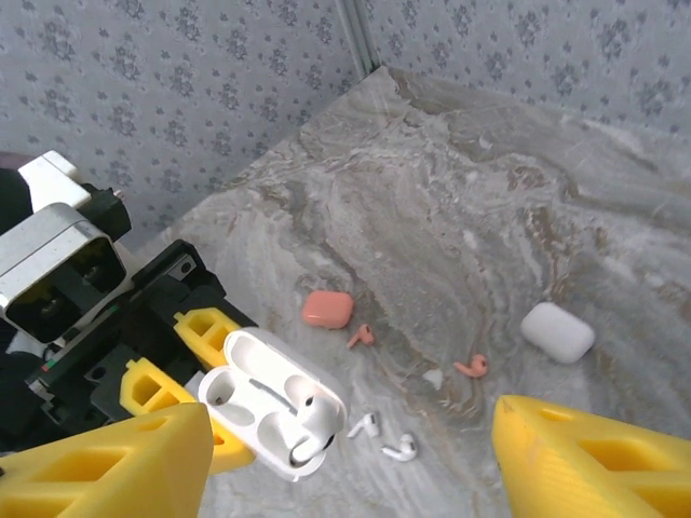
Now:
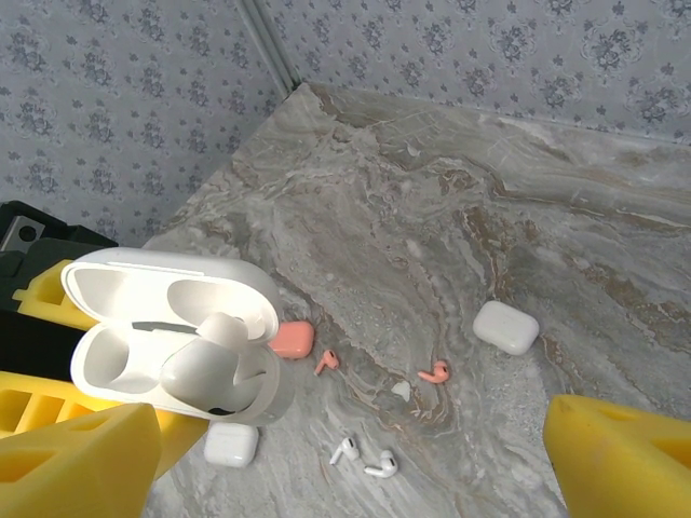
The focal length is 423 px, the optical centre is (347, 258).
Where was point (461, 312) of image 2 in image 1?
[510, 310]
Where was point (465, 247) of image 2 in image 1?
[526, 246]
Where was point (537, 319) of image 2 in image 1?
[593, 330]
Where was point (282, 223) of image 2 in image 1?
[339, 197]
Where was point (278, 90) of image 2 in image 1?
[355, 70]
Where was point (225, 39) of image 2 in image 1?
[313, 12]
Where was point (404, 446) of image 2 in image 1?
[426, 433]
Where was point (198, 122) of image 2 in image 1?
[273, 90]
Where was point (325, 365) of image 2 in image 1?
[359, 339]
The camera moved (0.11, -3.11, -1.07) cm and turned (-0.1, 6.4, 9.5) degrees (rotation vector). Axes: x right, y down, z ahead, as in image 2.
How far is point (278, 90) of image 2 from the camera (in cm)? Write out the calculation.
In image 1: (355, 70)
Lens distortion: small
Without the rotation = (355, 70) rotated by (0.1, -6.4, -9.5) degrees = (276, 73)
Disparity in y = 73 - 90 = -17 px
Pixels from centre = 73 - 258 = -185 px
Depth = (focal length * move down - pixels from centre * move ahead) / disparity = (423 * (-3.11) - (-185) * (-1.07)) / (-17) = (-1315.53 - 197.95) / (-17) = -1513.48 / (-17) = 89.0 cm
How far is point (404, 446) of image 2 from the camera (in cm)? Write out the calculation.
In image 1: (426, 433)
Lens distortion: small
Without the rotation = (426, 433) rotated by (0.1, -6.4, -9.5) degrees = (405, 418)
Disparity in y = 418 - 446 = -28 px
Pixels from centre = 418 - 258 = 160 px
Depth = (focal length * move down - pixels from centre * move ahead) / disparity = (423 * (-3.11) - 160 * (-1.07)) / (-28) = (-1315.53 - (-171.2)) / (-28) = -1144.33 / (-28) = 40.9 cm
